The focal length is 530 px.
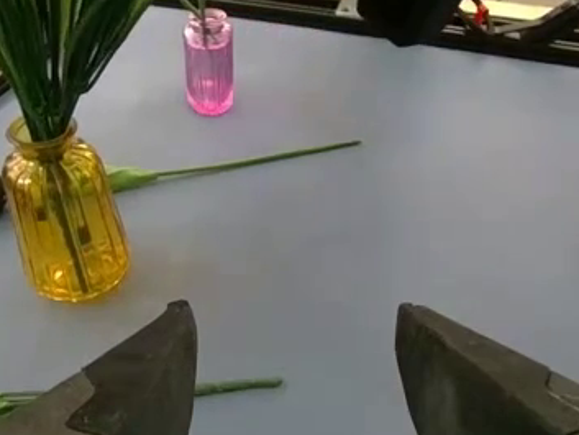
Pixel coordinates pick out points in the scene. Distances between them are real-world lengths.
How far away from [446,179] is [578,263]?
11.4 cm

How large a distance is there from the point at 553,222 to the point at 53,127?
0.355m

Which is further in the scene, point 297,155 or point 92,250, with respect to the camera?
point 297,155

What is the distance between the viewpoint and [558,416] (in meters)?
0.064

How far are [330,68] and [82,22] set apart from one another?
0.376 meters

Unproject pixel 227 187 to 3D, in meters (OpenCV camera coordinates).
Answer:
(-0.050, -0.023, 0.417)

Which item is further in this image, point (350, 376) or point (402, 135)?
point (402, 135)

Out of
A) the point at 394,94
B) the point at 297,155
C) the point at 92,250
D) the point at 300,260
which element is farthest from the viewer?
the point at 394,94

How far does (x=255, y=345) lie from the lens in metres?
0.311

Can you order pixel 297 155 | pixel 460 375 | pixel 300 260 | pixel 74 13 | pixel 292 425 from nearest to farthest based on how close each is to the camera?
pixel 460 375 → pixel 74 13 → pixel 292 425 → pixel 300 260 → pixel 297 155

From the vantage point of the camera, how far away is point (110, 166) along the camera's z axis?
41.4 centimetres

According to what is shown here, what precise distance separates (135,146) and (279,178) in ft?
0.426

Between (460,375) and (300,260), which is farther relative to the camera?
(300,260)

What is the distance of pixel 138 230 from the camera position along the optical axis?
0.376m

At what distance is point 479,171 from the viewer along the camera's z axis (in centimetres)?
45.5

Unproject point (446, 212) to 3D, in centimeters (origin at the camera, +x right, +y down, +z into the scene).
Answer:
(11.8, -0.3, 41.2)

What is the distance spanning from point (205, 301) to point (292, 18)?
44.0 centimetres

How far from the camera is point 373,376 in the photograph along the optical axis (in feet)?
0.988

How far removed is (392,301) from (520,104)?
0.989ft

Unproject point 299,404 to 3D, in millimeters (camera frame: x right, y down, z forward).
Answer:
(5, 101, 284)

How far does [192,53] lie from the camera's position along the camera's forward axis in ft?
1.514

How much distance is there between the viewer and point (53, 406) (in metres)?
0.061

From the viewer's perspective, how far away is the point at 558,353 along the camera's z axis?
0.323 meters
